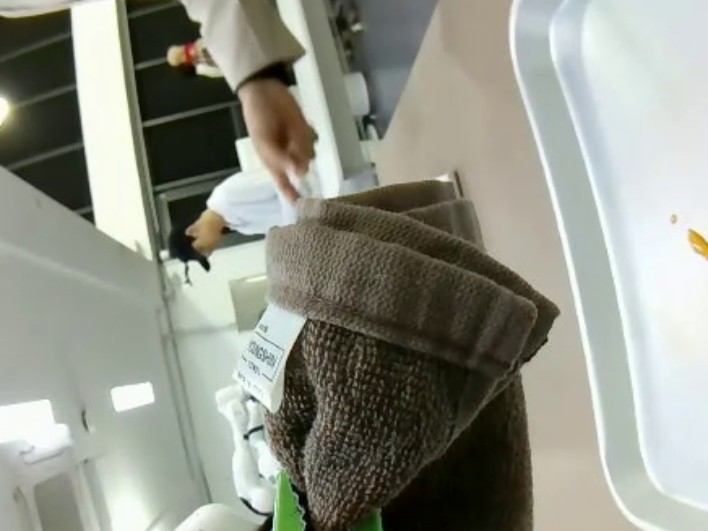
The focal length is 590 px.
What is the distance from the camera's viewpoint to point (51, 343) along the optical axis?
313.1 cm

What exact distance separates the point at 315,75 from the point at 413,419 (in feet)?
6.685

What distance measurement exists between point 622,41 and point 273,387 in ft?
0.978

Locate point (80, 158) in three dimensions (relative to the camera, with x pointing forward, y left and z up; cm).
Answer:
(486.0, 241.7, 100.6)

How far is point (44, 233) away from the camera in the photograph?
3395 millimetres

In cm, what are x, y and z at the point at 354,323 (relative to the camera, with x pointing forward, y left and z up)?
(11.6, 0.0, -1.1)

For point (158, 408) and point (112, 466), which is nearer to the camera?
point (112, 466)

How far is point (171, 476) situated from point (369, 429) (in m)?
4.930

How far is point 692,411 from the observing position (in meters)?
0.303

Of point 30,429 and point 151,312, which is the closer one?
point 30,429

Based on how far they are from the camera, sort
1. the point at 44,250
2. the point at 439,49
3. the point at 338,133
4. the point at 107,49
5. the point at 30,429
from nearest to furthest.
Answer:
the point at 439,49 → the point at 338,133 → the point at 30,429 → the point at 44,250 → the point at 107,49

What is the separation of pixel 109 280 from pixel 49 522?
86.92 inches

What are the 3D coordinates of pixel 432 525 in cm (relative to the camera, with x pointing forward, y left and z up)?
(13.0, -2.0, -6.1)

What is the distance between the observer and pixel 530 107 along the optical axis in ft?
1.299

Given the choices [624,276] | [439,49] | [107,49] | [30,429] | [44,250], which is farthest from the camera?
[107,49]

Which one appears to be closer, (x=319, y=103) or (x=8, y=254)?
(x=319, y=103)

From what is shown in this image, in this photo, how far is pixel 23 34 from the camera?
15.601ft

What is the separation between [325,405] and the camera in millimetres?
116

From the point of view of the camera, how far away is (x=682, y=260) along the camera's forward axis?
29.8 cm

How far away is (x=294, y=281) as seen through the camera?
0.399 feet

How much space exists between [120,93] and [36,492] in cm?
386.4

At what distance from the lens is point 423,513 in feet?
0.428

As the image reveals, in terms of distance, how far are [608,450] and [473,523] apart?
28.2 cm
